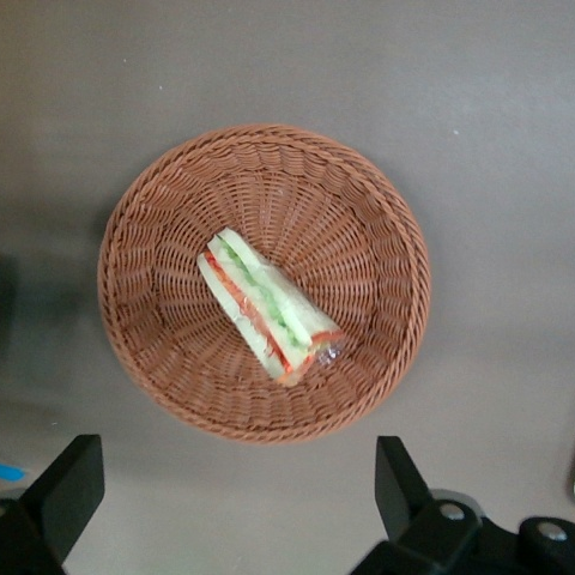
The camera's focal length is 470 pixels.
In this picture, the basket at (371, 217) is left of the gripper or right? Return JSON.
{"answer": "right"}
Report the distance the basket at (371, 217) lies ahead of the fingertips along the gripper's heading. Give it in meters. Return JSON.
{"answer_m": 0.257}
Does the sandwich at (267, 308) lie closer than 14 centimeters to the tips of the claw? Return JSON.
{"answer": false}
